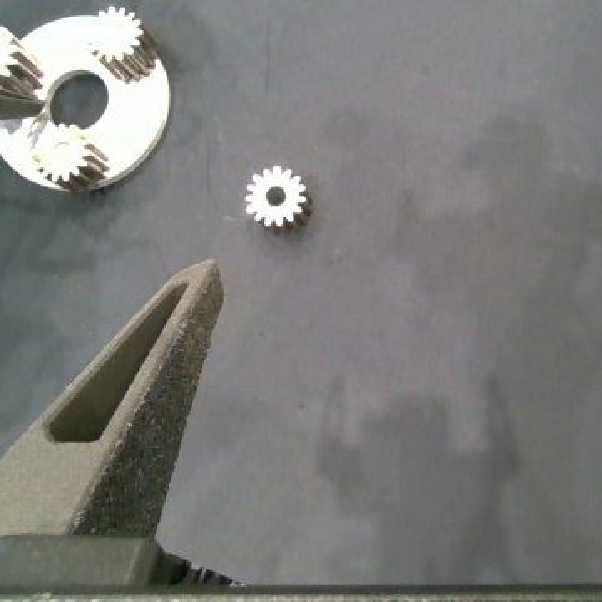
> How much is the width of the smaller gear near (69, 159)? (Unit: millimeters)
roughly 56mm
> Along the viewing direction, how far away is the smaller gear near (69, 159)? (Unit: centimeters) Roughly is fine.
Roughly 38cm.
